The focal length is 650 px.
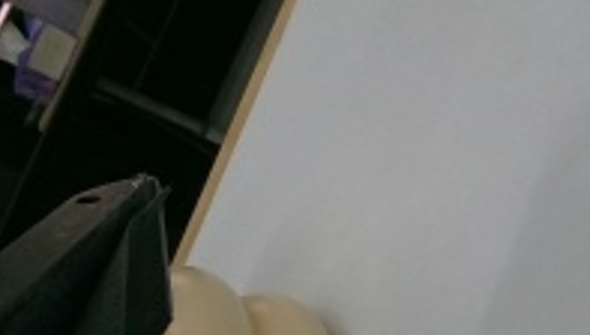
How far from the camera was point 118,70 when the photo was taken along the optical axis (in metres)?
1.663

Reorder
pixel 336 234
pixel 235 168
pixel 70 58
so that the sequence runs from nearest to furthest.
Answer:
pixel 336 234 → pixel 235 168 → pixel 70 58

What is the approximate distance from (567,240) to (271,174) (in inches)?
8.26

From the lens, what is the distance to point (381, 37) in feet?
0.967

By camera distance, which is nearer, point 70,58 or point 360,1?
point 360,1

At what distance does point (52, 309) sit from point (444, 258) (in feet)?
0.459

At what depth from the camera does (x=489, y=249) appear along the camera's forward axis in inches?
6.98

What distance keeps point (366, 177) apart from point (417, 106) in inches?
1.39

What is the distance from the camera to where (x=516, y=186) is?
6.98 inches

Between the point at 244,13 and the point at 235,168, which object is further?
the point at 244,13

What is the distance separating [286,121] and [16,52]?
103.9 centimetres

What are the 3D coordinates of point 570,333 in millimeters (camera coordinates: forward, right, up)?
(142, 63, -38)

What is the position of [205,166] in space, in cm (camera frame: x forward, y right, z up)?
(172.0, -22.4, 0.3)

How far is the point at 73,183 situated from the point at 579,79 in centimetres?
156.9

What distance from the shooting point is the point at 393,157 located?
244 mm

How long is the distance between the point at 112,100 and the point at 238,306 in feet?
4.858

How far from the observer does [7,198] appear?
1539 millimetres

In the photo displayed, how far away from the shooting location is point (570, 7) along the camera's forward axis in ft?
0.612

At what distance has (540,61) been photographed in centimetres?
19.0

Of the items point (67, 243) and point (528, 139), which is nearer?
point (67, 243)

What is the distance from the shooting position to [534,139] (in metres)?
0.178

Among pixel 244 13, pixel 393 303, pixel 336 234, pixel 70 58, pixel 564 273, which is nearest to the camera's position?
pixel 564 273

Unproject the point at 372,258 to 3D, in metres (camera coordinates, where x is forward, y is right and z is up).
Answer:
(0.229, 0.028, -0.032)
